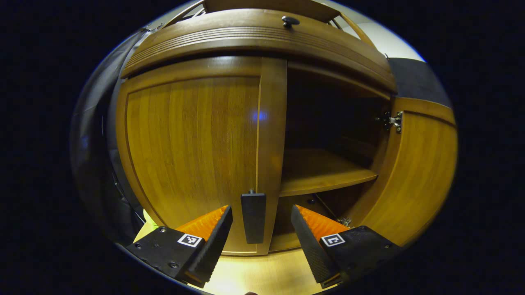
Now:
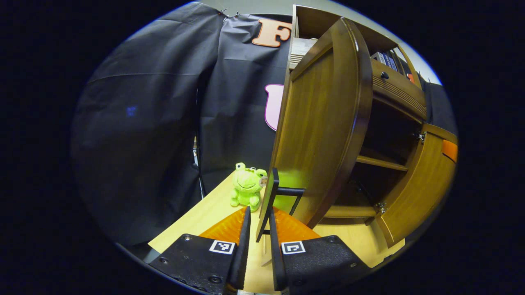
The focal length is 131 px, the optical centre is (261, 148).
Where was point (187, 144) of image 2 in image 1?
[108, 179]
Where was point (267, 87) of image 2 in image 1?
hidden
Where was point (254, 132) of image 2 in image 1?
hidden
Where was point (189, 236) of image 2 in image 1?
on the gripper
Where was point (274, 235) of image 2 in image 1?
on the gripper
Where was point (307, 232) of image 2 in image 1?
on the gripper
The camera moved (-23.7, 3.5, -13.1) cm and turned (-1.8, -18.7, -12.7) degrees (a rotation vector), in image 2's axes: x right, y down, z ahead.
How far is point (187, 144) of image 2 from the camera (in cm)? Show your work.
In image 1: (108, 179)
Lens distortion: too large to triangulate
Estimated depth: about 56.6 cm
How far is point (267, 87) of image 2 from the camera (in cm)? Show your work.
In image 1: hidden, so can't triangulate
Estimated depth: about 60.3 cm
